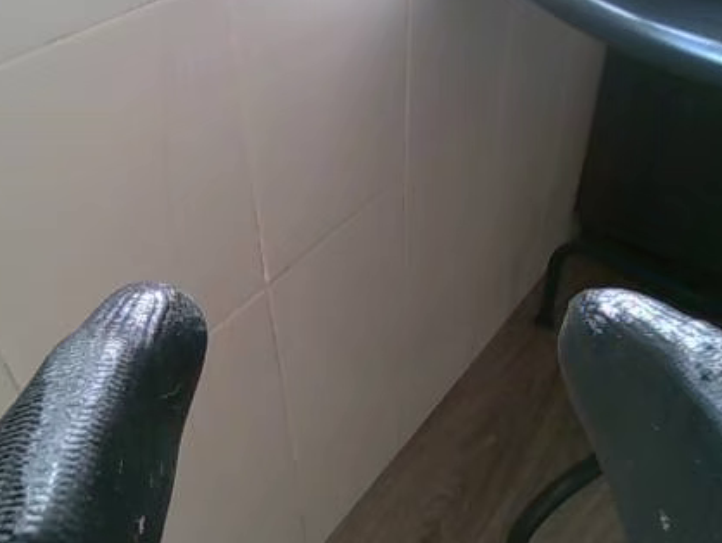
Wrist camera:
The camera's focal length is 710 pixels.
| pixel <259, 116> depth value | 47 centimeters |
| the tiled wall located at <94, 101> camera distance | 37 centimeters |
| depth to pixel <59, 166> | 37 centimeters |
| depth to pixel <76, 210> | 38 centimeters |
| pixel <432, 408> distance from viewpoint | 98 centimeters |
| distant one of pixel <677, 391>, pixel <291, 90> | Pixel <291, 90> |
